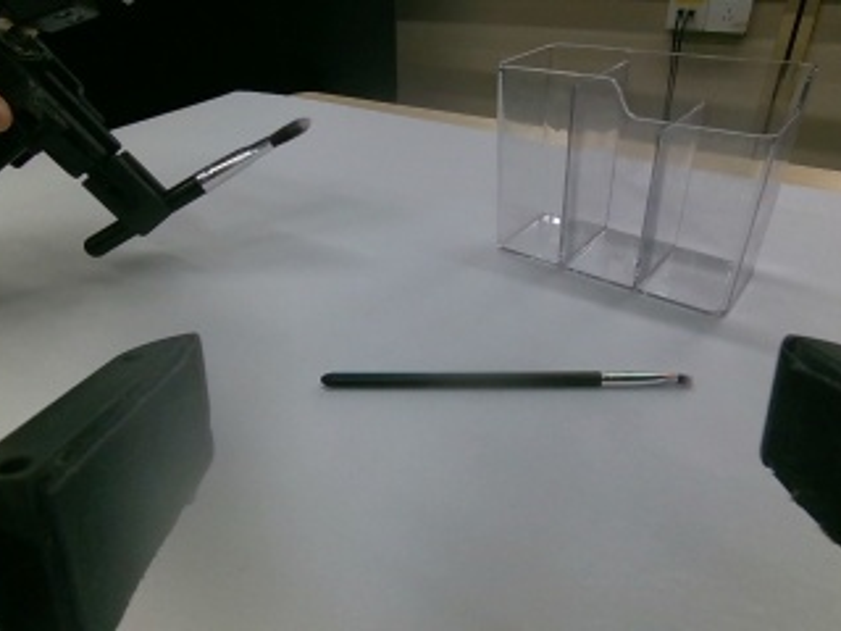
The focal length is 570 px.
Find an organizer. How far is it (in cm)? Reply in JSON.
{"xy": [647, 135], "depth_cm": 24.1}
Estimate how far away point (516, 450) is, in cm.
20.6
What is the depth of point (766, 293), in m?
0.278
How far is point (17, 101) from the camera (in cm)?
25.1
